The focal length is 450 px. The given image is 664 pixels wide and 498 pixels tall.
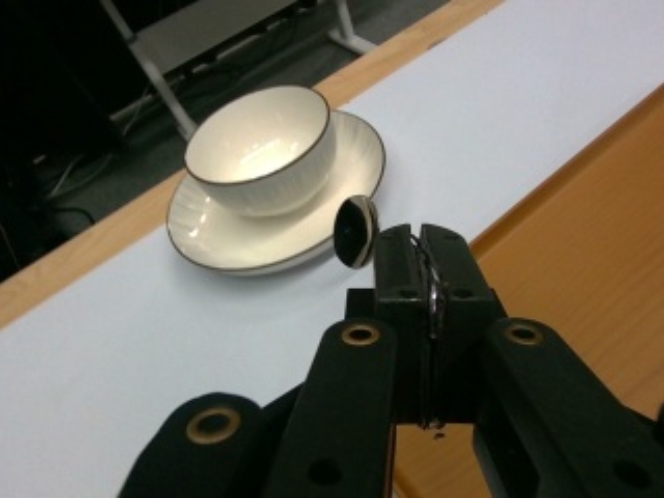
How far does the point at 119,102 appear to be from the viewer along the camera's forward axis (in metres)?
1.922

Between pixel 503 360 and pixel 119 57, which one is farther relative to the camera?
pixel 119 57

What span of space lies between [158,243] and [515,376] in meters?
0.386

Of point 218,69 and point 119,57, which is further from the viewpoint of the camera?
point 218,69

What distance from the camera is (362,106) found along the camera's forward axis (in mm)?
448

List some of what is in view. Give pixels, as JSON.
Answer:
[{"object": "spoon", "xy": [357, 231]}]

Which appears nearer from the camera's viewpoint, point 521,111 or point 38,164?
point 521,111

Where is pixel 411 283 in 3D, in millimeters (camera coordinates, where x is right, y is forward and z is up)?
(16, 87, -7)

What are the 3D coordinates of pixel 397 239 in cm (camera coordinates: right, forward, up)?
(1.7, 11.5, 0.2)

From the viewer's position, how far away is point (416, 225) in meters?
0.332

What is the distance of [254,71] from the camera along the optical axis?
1.952 meters

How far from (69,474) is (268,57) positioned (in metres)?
1.972

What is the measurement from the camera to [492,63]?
43.2 cm

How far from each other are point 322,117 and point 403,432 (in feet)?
0.757

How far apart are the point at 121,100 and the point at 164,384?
1.912 metres

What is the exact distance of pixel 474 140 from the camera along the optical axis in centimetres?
37.1

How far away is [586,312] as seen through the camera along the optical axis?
0.808ft

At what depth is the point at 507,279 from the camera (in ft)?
0.903
